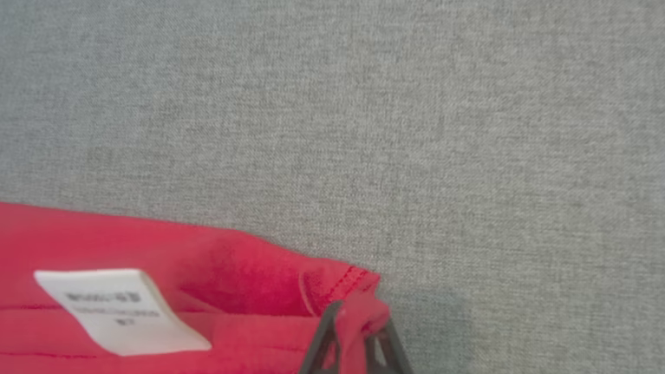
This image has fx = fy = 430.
The estimated depth of point x=539, y=61 from the camera is 148 mm.
Along the camera's viewing axis, point x=608, y=372 is 115 mm out.
Of point x=400, y=304 and point x=37, y=244, the more distant from the viewpoint is point x=37, y=244.
The depth of point x=210, y=89 is 172 mm.
As the crow flies, point x=149, y=236 to point x=400, y=304 is 93 mm.
Point x=634, y=25 has a depth from the camera of 146 mm.
The range from the camera to point x=149, y=236 is 156 mm.
